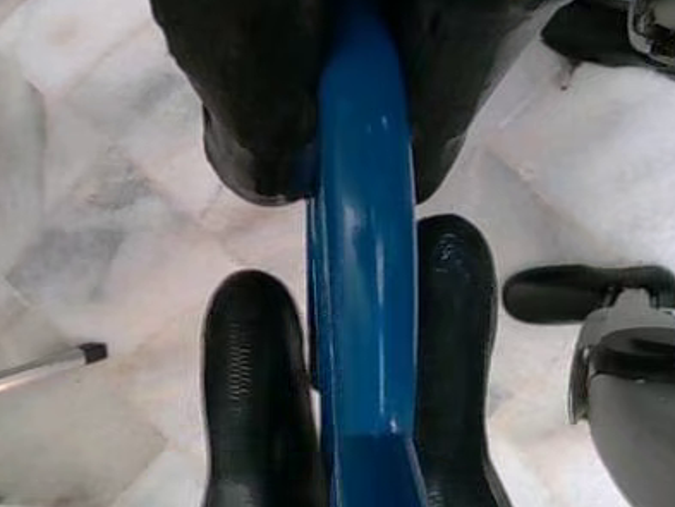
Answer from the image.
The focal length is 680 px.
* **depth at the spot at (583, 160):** 74.6 cm.
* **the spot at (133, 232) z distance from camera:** 85.1 cm.
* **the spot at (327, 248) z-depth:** 6.6 cm.
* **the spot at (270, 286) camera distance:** 10.0 cm.
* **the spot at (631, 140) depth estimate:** 73.5 cm.
